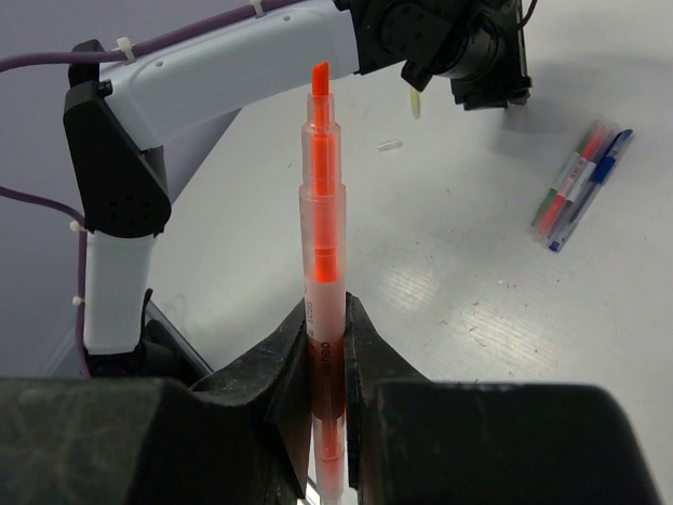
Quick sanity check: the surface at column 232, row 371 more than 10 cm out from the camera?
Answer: no
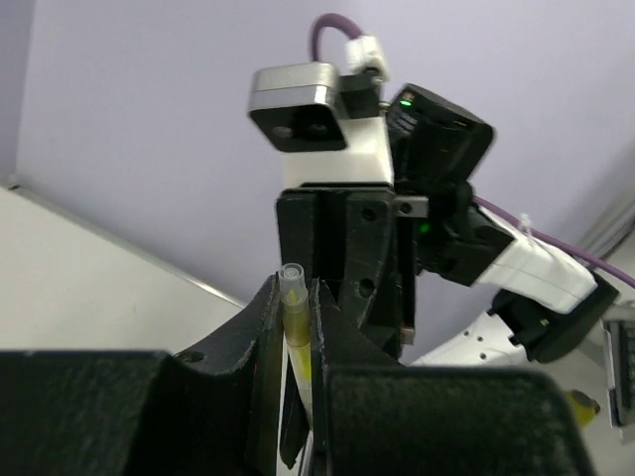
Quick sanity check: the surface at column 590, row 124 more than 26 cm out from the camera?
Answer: yes
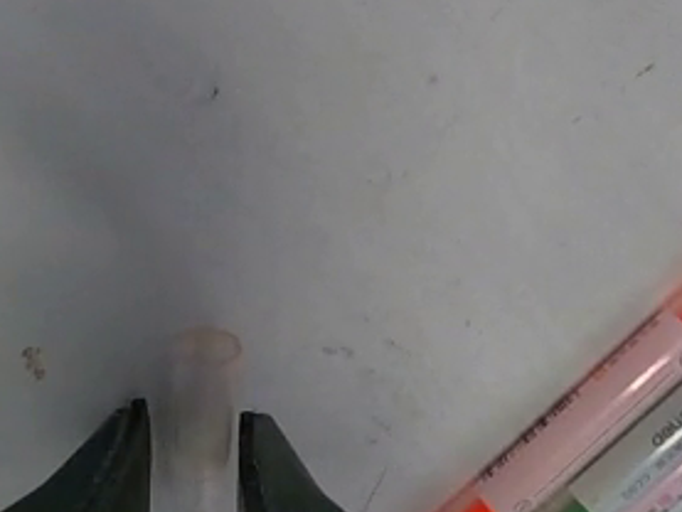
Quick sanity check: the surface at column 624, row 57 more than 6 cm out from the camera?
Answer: yes
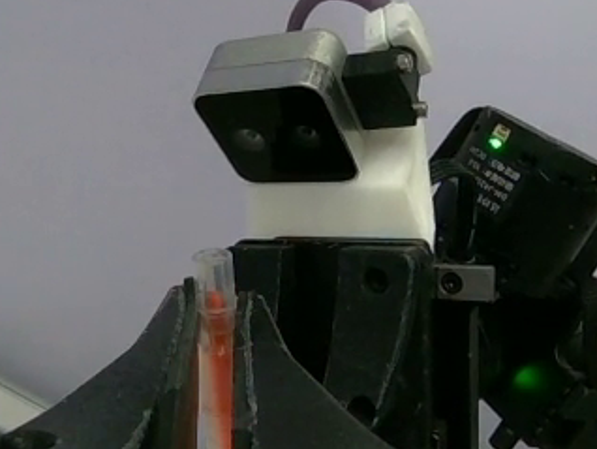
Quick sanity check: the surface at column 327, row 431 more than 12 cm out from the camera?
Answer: no
